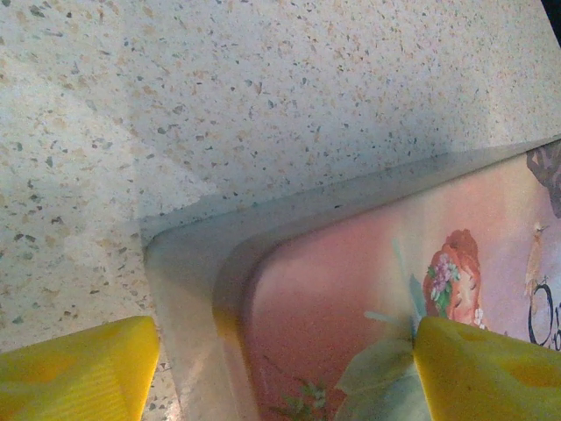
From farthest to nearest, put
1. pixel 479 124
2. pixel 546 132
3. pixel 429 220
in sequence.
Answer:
1. pixel 546 132
2. pixel 479 124
3. pixel 429 220

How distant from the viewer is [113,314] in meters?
0.12

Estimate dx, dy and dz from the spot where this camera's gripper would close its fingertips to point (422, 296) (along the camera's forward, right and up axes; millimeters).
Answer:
(4, 39, 10)

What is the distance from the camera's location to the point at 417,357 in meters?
0.09

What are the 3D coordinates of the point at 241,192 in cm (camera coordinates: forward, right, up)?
(15.6, -1.8, 0.8)

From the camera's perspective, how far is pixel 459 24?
268mm

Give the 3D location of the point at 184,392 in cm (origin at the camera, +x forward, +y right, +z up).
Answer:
(12.8, -3.6, -6.9)

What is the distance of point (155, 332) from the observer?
0.09 metres

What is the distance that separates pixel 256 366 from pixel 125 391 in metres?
0.03

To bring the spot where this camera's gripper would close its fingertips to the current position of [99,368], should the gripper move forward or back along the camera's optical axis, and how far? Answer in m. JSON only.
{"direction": "back", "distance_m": 0.026}

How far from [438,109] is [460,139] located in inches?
1.45

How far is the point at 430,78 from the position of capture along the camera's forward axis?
24.3 cm

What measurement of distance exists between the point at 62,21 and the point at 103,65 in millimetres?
18

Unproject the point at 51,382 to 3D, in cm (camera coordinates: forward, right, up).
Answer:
(6.0, -4.1, -3.1)

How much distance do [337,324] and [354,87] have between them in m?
0.16

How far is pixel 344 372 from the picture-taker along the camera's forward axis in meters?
0.08

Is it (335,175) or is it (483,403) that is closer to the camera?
(483,403)

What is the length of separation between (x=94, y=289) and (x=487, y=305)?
143 mm

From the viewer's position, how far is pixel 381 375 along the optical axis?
89mm

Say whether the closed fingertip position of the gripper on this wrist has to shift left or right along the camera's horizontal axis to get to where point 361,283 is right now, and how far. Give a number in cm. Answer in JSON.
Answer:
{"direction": "right", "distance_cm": 1.8}

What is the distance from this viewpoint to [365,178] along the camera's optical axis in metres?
0.20

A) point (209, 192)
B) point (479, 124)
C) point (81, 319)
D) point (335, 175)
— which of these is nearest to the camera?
point (81, 319)

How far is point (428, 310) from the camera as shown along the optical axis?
0.10 m

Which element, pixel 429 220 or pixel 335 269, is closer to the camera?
pixel 335 269

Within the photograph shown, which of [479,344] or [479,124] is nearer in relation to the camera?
[479,344]

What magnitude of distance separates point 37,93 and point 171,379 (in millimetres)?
116

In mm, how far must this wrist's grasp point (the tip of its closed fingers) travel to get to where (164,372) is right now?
71
